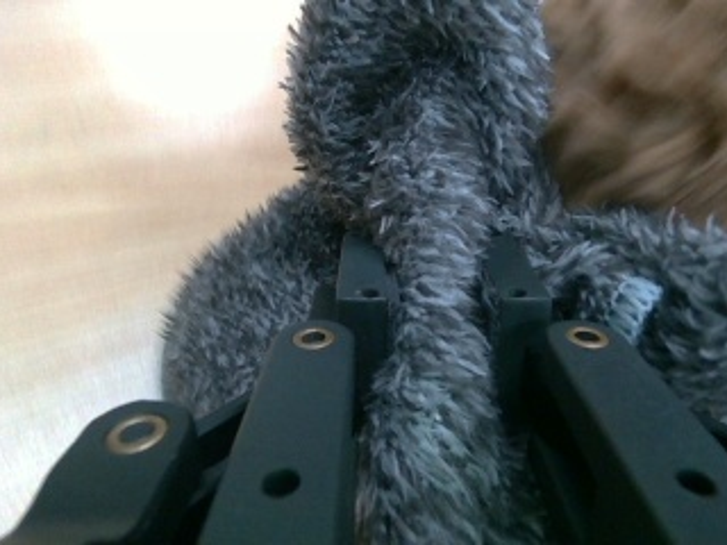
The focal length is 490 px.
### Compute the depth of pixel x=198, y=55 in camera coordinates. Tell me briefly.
19.9 centimetres from the camera.

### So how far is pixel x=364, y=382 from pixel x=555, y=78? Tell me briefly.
The distance is about 7.2 centimetres.

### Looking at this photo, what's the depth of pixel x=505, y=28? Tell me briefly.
Around 9.3 centimetres.

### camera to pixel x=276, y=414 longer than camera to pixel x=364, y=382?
no

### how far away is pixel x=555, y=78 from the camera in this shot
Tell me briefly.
Looks like 9.9 centimetres.

